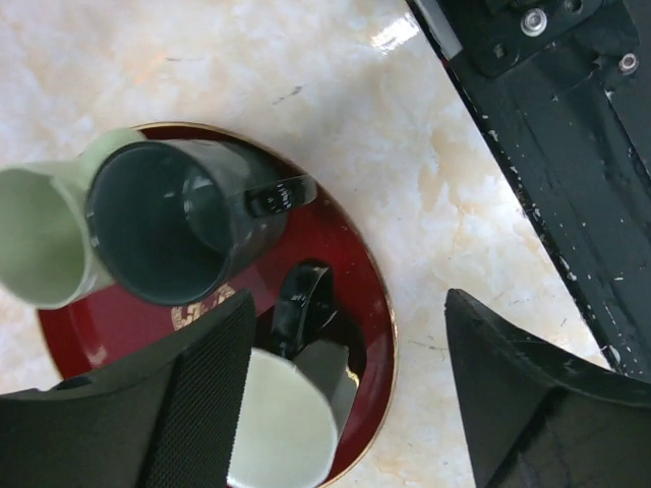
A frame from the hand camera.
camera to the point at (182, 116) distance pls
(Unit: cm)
31.8
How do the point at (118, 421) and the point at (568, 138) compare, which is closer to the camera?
point at (118, 421)
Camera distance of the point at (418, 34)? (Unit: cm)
25.6
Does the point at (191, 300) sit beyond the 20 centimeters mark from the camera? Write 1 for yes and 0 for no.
1
